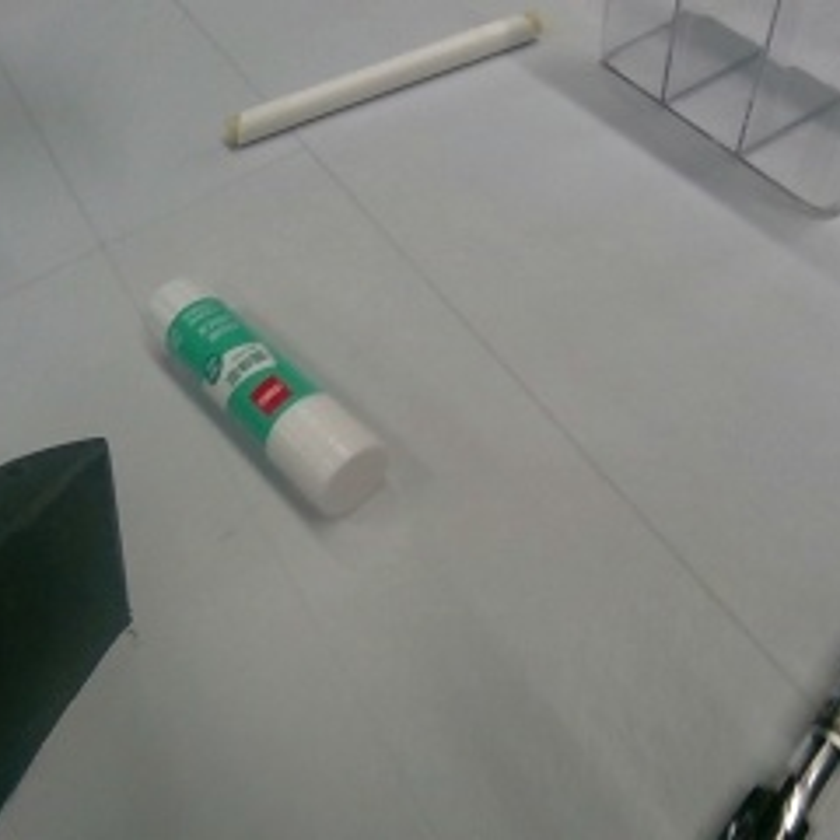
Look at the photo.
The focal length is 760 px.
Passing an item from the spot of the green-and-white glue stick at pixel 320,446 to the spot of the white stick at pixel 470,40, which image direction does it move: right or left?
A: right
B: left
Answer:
A
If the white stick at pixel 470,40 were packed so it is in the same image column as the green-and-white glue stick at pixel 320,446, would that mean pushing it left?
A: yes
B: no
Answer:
A
